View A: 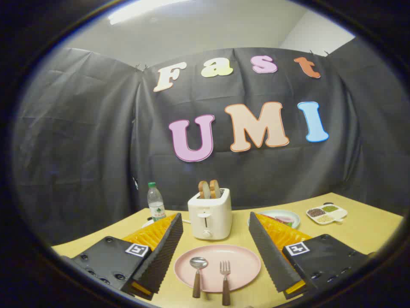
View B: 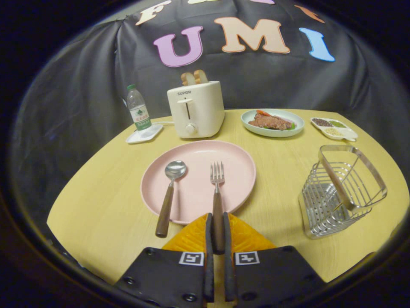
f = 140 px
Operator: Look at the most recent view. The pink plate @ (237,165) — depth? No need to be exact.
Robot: 267 millimetres.
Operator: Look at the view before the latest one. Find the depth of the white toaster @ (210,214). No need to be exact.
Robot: 384 millimetres.
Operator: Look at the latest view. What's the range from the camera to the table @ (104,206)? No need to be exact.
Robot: 223 millimetres.
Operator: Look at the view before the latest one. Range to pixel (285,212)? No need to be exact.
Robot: 470 millimetres.
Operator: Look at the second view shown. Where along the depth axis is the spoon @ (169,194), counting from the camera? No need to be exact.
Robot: 198 millimetres.
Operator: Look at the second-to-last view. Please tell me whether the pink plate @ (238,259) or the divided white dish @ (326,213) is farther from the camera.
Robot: The divided white dish.
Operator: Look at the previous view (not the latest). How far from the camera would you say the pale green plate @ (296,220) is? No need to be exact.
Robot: 385 millimetres.
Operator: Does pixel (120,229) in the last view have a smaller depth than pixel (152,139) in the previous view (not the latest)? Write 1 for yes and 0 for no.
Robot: 1
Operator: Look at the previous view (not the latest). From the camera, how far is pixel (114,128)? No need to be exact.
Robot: 811 millimetres.
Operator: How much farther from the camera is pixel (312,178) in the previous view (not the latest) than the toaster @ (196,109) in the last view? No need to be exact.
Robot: 274 millimetres.
